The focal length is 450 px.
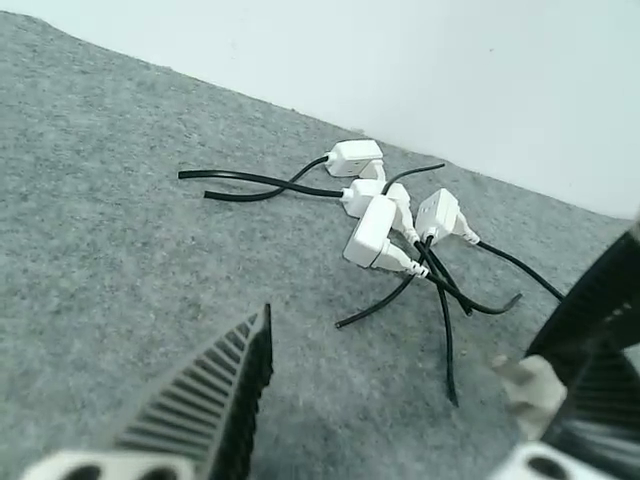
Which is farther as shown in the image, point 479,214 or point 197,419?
point 479,214

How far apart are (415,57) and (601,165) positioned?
0.310 meters

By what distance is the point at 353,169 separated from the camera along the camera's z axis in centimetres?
40.1

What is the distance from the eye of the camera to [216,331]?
9.29 inches

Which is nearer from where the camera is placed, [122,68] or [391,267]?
[391,267]

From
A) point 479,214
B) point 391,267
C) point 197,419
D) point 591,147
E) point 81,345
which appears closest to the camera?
point 197,419

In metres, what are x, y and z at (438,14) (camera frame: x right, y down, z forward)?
(0.110, -0.208, 0.414)

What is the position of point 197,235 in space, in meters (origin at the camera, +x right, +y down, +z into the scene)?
(-0.075, -0.004, 0.280)

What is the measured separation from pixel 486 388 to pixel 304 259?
146mm

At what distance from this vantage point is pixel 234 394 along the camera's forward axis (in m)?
0.091

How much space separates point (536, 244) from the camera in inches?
18.92

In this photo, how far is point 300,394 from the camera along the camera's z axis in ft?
0.761

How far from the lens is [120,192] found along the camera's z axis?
277 mm

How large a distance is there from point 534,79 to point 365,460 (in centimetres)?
42.8

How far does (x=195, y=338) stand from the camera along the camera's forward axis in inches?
8.99

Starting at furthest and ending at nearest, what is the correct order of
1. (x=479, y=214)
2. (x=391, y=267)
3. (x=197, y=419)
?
(x=479, y=214) → (x=391, y=267) → (x=197, y=419)

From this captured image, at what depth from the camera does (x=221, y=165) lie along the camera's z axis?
1.120 ft

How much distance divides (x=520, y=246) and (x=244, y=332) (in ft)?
1.368

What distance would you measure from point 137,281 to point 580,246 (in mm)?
493

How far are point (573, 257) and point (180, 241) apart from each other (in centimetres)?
42.7

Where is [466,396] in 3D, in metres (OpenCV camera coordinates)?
(0.093, 0.097, 0.282)

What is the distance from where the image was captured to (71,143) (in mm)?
289
